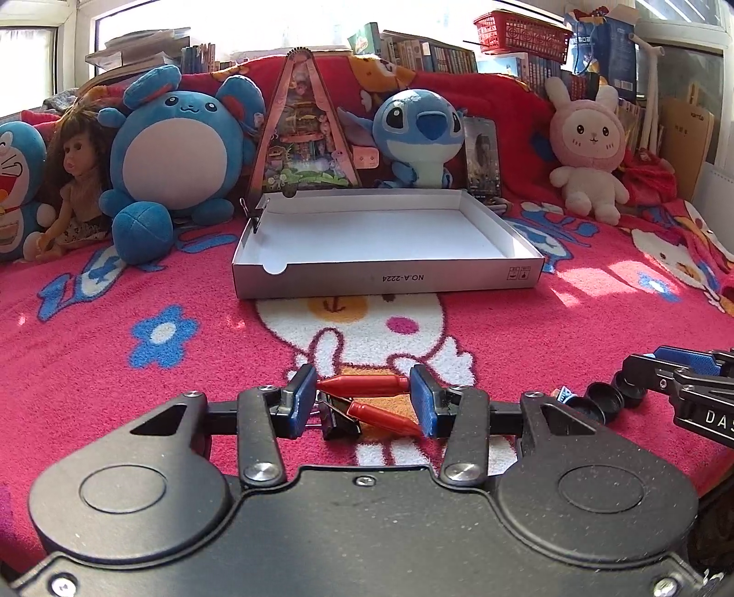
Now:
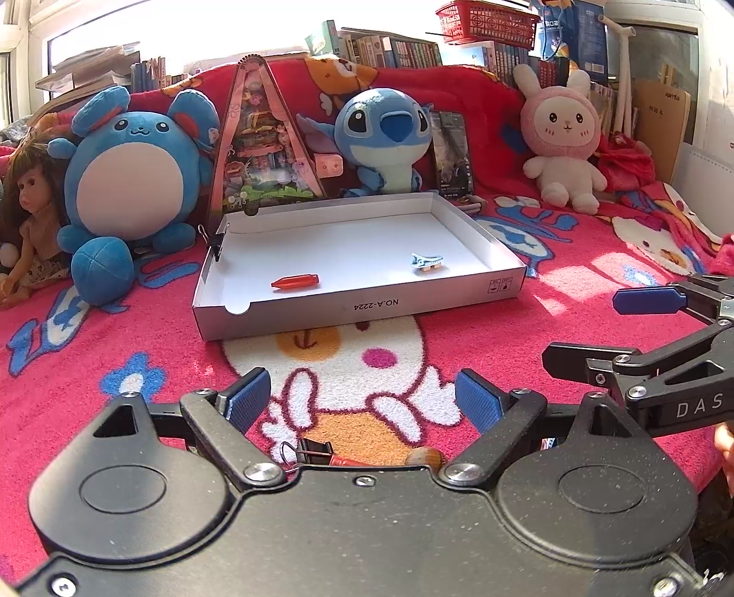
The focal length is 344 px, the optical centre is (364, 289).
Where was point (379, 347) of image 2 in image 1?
[402, 316]
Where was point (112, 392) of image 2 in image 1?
[143, 338]
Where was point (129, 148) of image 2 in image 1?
[178, 123]
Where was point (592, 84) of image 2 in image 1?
[620, 100]
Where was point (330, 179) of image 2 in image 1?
[366, 170]
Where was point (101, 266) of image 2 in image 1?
[143, 226]
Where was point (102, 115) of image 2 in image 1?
[154, 90]
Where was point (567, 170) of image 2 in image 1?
[591, 181]
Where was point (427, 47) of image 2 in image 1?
[464, 55]
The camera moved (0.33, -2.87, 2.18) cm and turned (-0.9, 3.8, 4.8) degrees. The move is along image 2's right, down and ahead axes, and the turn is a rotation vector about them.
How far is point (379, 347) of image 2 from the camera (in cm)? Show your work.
Match in image 1: (402, 316)
Lens distortion: small
With the camera's turn undone = (402, 316) rotated by (0.9, -3.8, -4.8) degrees = (381, 308)
Parallax in y = 308 - 347 = -39 px
Pixels from centre = 308 - 289 = 19 px
Depth = (focal length * move down - pixels from centre * move ahead) / parallax = (344 * (-2.87) - 19 * 2.18) / (-39) = (-987.28 - 41.42) / (-39) = -1028.7 / (-39) = 26.4 cm
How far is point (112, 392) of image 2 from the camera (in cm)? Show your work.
Match in image 1: (143, 338)
Lens distortion: too large to triangulate
Estimated depth ≈ 20.6 cm
